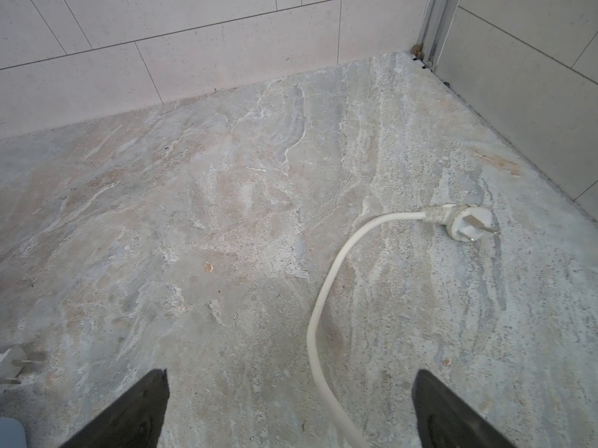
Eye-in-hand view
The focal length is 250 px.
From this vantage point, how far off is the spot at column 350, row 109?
Depth: 0.360 m.
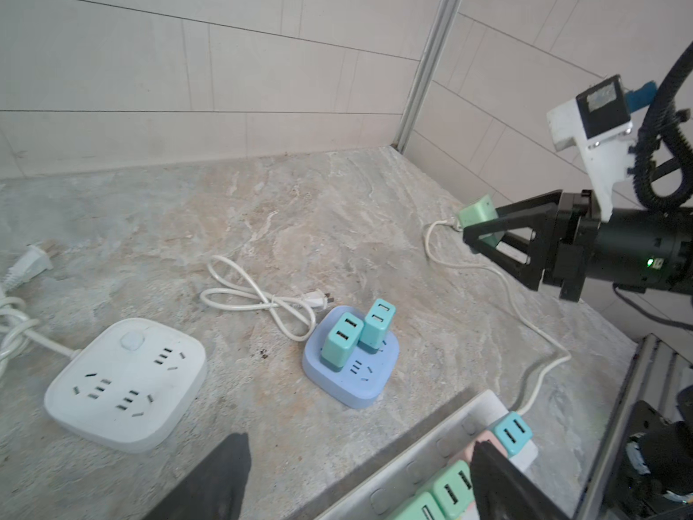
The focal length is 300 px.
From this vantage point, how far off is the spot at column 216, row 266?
Depth: 0.413 m.
